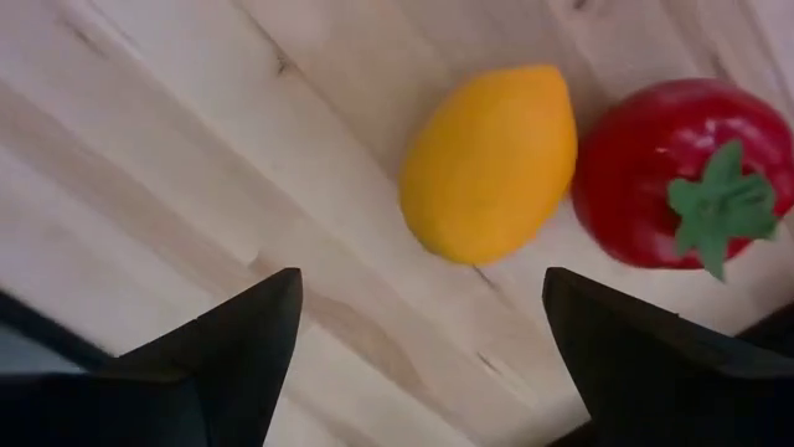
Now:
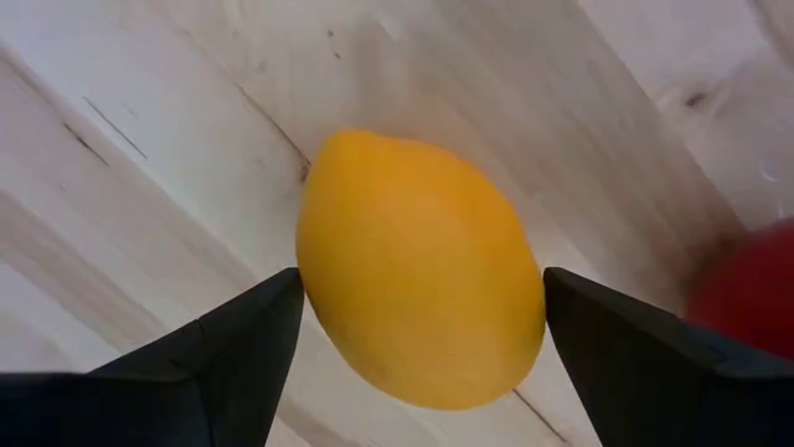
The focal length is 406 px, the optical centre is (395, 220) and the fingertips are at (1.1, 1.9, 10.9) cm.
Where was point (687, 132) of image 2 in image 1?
[575, 28]
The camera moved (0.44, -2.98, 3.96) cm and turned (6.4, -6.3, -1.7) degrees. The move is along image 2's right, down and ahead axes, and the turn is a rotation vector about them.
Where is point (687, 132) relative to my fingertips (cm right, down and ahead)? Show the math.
Match in image 1: (575, 28)
Lens distortion: small
With the camera's turn undone = (575, 28) rotated by (-6.4, 6.3, 1.7) degrees = (627, 78)
Shift in x = 627 - 687 = -60 px
Pixels from centre = 627 - 395 = 232 px
Depth = (focal length · move right - pixels from centre · move ahead) / shift = (406 · 0.44 - 232 · 3.96) / (-60) = (178.64 - 918.72) / (-60) = -740.08 / (-60) = 12.3 cm
Right of the camera ≈ 9.0 cm
Down from the camera ≈ -2.7 cm
Offset = (right, down, depth) - fingertips = (9.0, -2.7, 12.3) - (1.1, 1.9, 10.9) = (7.9, -4.6, 1.4) cm
Would the fingertips close on that exact spot? no
